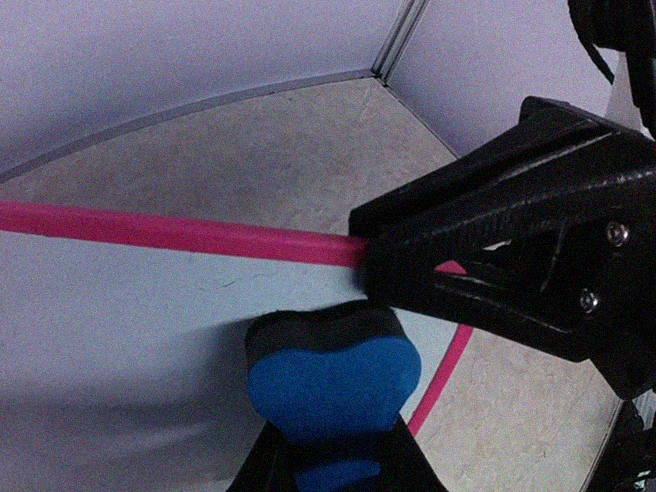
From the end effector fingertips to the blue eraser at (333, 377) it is 3 centimeters.
